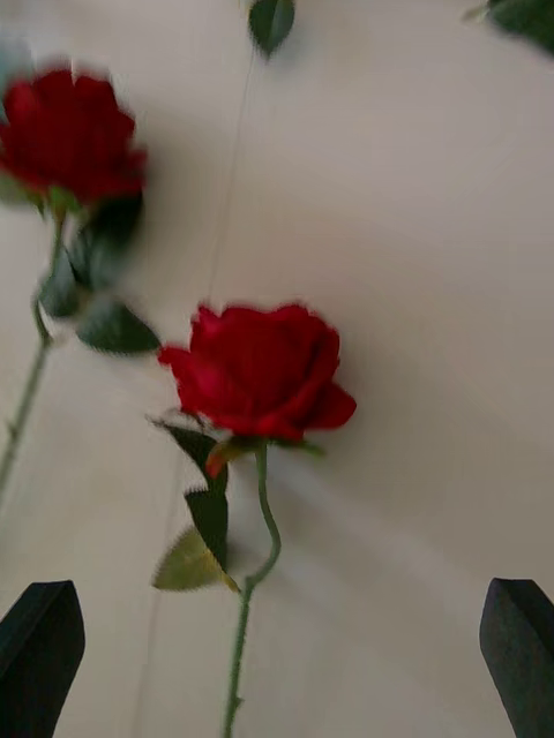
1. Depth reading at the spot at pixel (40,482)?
approximately 28.9 centimetres
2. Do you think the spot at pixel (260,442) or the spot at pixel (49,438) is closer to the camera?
the spot at pixel (260,442)
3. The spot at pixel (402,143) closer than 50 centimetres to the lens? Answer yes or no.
yes
